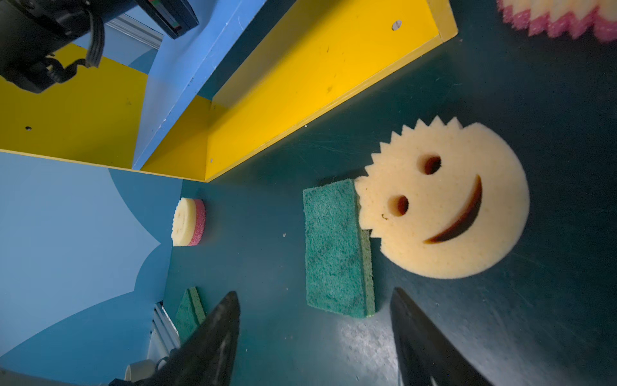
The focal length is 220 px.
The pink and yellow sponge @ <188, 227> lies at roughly eighteen inches from the camera.
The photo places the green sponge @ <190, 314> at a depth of sixteen inches.
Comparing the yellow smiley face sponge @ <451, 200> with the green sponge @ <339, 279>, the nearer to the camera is the yellow smiley face sponge.
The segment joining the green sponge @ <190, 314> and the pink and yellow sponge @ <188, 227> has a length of six inches.
